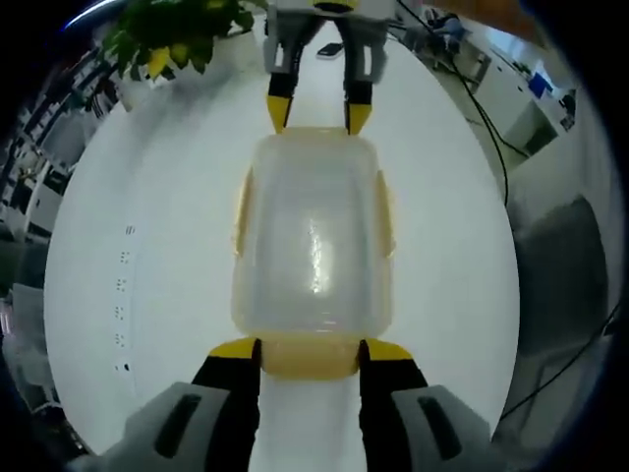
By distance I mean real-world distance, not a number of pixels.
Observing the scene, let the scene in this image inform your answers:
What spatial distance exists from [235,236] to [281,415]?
0.207m

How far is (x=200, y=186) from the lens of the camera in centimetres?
24.6

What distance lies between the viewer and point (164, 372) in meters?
0.174

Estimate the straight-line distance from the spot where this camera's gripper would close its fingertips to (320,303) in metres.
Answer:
0.040

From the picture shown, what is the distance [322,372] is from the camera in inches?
3.94

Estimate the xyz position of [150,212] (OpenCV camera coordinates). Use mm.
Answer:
(-239, -46, 239)

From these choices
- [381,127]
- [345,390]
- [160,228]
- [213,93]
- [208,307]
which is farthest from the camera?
[213,93]

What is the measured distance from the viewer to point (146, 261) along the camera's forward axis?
0.712 ft

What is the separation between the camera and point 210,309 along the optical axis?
0.199m

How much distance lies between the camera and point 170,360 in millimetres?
180

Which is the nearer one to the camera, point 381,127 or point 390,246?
point 390,246

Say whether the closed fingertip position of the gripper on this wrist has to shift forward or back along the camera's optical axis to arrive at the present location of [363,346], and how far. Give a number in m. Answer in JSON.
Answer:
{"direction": "back", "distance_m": 0.025}

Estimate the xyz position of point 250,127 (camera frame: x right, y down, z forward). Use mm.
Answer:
(-95, -180, 274)

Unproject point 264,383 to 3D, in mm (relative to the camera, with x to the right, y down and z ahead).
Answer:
(-48, 145, 175)

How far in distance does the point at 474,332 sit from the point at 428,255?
0.404 feet

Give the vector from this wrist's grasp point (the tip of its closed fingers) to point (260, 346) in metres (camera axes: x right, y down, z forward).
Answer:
(-0.025, 0.006, -0.022)

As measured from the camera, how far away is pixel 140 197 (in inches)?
9.82

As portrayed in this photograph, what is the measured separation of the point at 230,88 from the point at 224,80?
0.214 ft

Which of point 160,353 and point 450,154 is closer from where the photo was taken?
point 160,353

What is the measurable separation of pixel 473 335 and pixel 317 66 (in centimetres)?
56.2

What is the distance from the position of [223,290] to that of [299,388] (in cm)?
13.1

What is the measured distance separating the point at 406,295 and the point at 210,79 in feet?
1.968

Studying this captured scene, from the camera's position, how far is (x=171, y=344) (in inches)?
7.33

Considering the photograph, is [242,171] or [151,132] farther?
[151,132]

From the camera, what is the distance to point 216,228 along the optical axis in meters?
0.226

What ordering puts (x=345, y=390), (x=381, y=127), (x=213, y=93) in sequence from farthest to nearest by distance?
1. (x=213, y=93)
2. (x=381, y=127)
3. (x=345, y=390)

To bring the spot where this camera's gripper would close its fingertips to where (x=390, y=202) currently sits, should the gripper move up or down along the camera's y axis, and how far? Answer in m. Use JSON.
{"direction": "up", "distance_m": 0.100}
